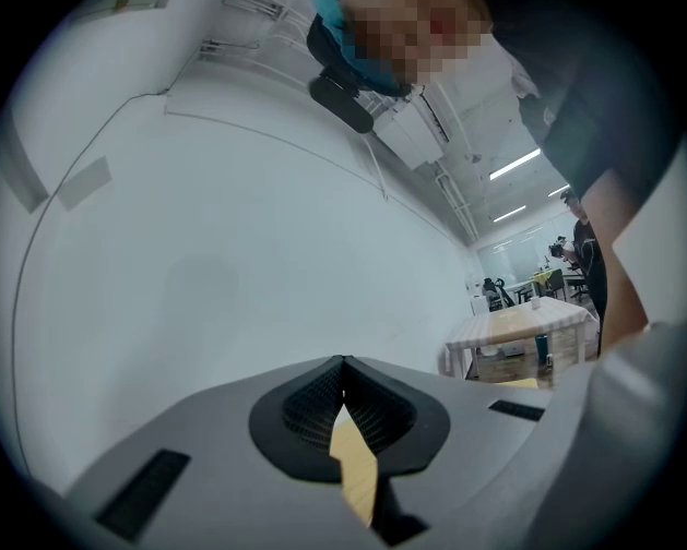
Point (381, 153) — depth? approx. 6.6 ft
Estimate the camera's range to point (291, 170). approx. 2.4 ft
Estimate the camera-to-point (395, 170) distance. approx. 6.8 ft
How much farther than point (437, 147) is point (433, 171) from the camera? approx. 2.4 ft
